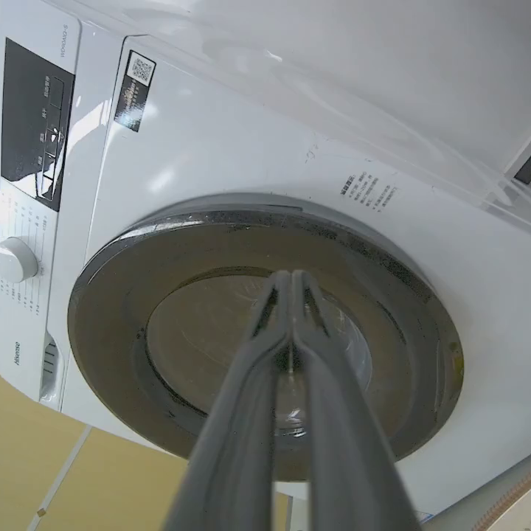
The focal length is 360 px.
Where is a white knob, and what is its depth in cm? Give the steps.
Pixel: (13, 260)
Opposite edges: (6, 240), (23, 279)
Apparent span = √((23 − 6)² + (279 − 240)²) = 43 px
Physical span ≈ 5.2 cm
Depth = focal length × physical span / apparent span = 360 × 5.2 / 43 = 43.5 cm
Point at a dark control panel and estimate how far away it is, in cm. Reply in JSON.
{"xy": [36, 121], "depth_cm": 35.5}
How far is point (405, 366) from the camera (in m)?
0.42
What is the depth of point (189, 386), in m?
0.55
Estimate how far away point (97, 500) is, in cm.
96.3
